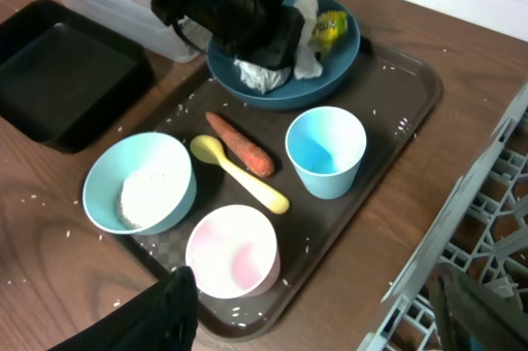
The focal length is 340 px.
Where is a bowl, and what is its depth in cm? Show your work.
Location: (150, 155)
Opposite edges: (85, 183), (195, 183)
Apparent span = 195 − 85 = 110 px
Physical span ≈ 12.4 cm
Depth = focal length × physical span ÷ apparent span = 340 × 12.4 ÷ 110 = 38.3 cm
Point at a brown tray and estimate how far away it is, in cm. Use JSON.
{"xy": [390, 92], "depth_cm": 43.8}
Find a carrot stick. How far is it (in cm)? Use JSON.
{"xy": [251, 153], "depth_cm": 38.4}
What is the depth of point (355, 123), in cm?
32.2
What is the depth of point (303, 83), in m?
0.433
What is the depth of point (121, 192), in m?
0.398
